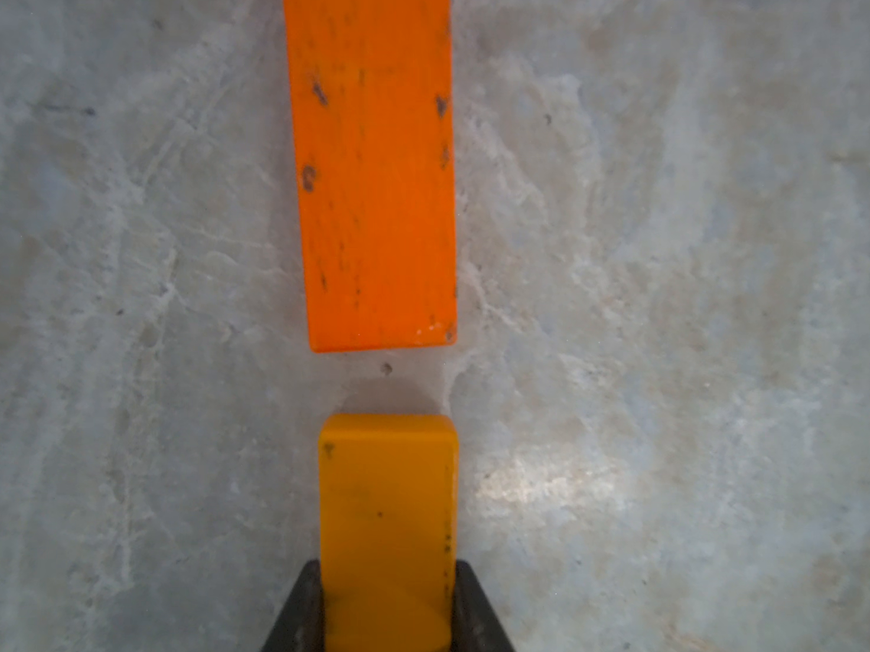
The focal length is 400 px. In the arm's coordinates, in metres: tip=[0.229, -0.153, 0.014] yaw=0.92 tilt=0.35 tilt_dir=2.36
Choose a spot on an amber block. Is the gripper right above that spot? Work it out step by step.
Amber block: pixel (388, 482)
Where the gripper would land: (389, 576)
Offset right in the picture ≈ -0.001 m
Offset up in the picture ≈ 0.028 m
Picture right, in the arm's axes = (cos(yaw), sin(yaw)) = (cos(0.92), sin(0.92)) = (0.606, 0.796)
Picture up, in the arm's axes = (-sin(yaw), cos(yaw)) = (-0.796, 0.606)
Move = offset right × picture right + offset up × picture up = -0.001 × (0.606, 0.796) + 0.028 × (-0.796, 0.606) = (-0.023, 0.016) m
Goal = tip + move = (0.229, -0.153) + (-0.023, 0.016) = (0.206, -0.137) m
Length of the move = √((-0.023)² + 0.016²) = 0.028 m
Lined up (within 0.02 m)? 0.028 ≥ 0.02, so no
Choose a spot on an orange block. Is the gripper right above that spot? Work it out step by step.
Orange block: pixel (376, 175)
Where the gripper would land: (389, 576)
Offset right in the picture ≈ -0.003 m
Offset up in the picture ≈ 0.083 m
Picture right, in the arm's axes = (cos(yaw), sin(yaw)) = (cos(0.92), sin(0.92)) = (0.606, 0.796)
Picture up, in the arm's axes = (-sin(yaw), cos(yaw)) = (-0.796, 0.606)
Move = offset right × picture right + offset up × picture up = -0.003 × (0.606, 0.796) + 0.083 × (-0.796, 0.606) = (-0.068, 0.048) m
Goal = tip + move = (0.229, -0.153) + (-0.068, 0.048) = (0.161, -0.105) m
Length of the move = √((-0.068)² + 0.048²) = 0.083 m
Lined up (within 0.02 m)? 0.083 ≥ 0.02, so no
